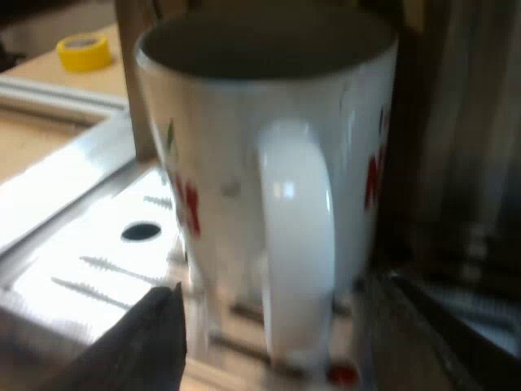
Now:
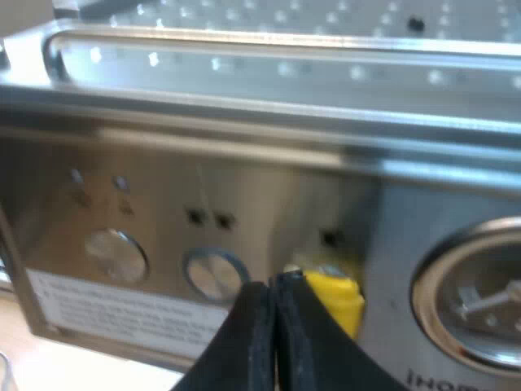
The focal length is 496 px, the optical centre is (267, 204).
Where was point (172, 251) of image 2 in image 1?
out of view
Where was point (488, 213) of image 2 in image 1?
out of view
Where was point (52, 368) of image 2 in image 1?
[26, 168]
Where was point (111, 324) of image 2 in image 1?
out of view
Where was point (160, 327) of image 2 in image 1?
out of view
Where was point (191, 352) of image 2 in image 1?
out of view
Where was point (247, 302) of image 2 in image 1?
on the gripper
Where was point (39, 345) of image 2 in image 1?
[20, 151]
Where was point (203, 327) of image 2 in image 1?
out of view
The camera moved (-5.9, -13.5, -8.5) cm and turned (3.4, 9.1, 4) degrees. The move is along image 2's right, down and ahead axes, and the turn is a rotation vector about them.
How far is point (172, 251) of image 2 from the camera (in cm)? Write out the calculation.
In image 1: out of view, so can't triangulate
Depth by eye: about 13.7 cm
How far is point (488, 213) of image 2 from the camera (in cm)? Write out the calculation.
In image 1: out of view, so can't triangulate
Depth by eye: about 10.3 cm
